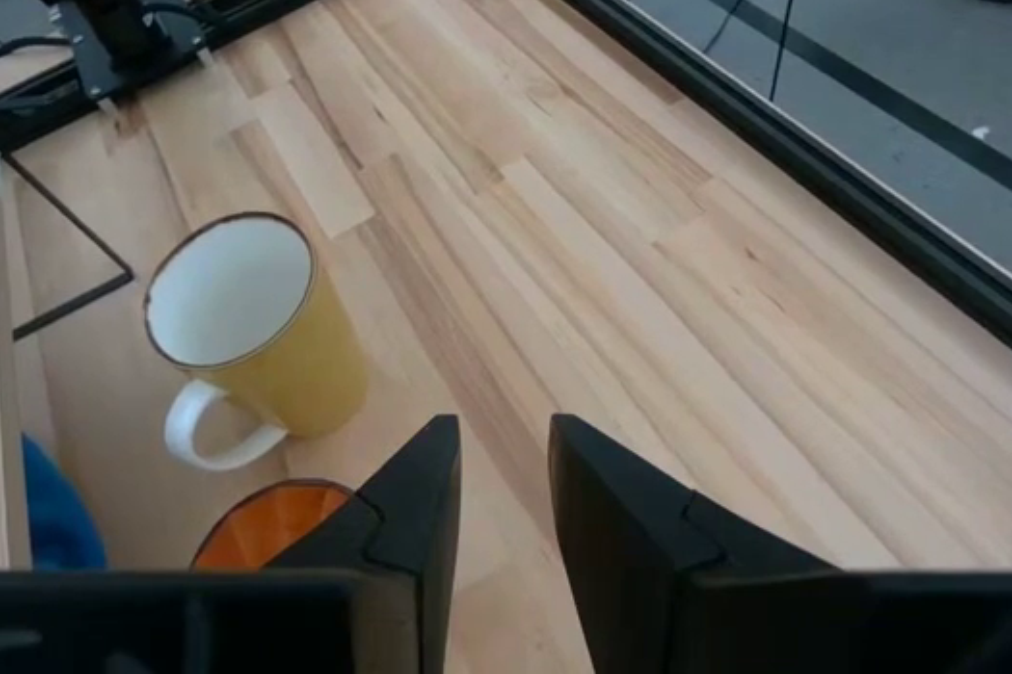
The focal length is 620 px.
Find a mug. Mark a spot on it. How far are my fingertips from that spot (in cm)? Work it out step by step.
Where the fingertips would meet: pixel (516, 438), depth: about 10.9 cm
Mug: pixel (247, 316), depth: about 32.0 cm
Ahead = object depth - fingertip depth = 32.0 - 10.9 = 21.1 cm
Right of the fingertips: about -11.8 cm
Down from the fingertips: about -2.7 cm
Straight-line distance = sqrt(ahead^2 + right^2 + down^2) = sqrt(21.1^2 + (-11.8)^2 + (-2.7)^2) = 24.3 cm
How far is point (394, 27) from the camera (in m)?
0.605
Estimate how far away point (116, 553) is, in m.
0.377
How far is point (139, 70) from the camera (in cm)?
61.2
